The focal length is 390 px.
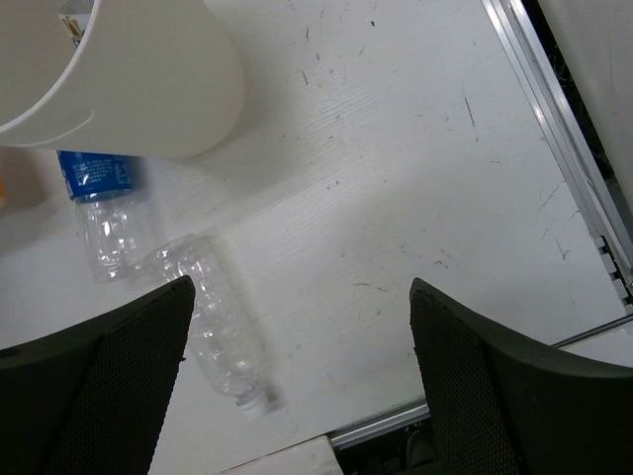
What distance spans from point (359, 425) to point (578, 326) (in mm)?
260

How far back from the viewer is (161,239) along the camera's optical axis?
455mm

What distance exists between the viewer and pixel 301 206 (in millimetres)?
427

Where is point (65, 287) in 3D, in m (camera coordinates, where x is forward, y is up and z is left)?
(0.481, -0.055, 0.315)

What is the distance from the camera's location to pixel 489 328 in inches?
3.74

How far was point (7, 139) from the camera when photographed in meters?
0.205

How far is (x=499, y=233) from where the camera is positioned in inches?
15.76

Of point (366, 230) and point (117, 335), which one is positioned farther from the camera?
point (366, 230)

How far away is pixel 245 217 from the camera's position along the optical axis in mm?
437

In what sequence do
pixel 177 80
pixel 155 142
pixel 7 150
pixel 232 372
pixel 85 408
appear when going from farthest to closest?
pixel 7 150 → pixel 232 372 → pixel 155 142 → pixel 177 80 → pixel 85 408

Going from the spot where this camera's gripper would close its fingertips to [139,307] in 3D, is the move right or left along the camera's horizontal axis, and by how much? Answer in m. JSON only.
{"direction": "left", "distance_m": 0.044}

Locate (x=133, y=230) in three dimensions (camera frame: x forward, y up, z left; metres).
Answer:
(0.458, 0.016, 0.218)

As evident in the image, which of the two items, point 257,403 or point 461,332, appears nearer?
point 461,332

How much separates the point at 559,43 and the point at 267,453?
1.812 ft

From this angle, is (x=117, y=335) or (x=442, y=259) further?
(x=442, y=259)

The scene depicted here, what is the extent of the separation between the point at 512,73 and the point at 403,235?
0.633ft

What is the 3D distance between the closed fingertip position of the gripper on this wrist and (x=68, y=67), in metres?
0.158

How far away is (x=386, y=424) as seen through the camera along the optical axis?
17.36 inches

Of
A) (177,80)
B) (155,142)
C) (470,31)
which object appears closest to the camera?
(177,80)

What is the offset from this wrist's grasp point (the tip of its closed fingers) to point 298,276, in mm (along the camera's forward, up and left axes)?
(287, -21, 14)

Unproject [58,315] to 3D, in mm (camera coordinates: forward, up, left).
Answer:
(487, -91, 328)

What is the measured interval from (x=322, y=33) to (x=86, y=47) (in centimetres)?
27.6

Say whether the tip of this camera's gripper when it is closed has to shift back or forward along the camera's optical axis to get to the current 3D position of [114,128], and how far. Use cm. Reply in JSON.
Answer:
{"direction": "forward", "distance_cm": 10.8}

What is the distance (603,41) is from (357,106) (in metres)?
0.230

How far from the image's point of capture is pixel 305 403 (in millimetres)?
452

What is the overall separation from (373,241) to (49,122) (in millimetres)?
303

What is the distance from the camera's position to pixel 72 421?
0.077 m
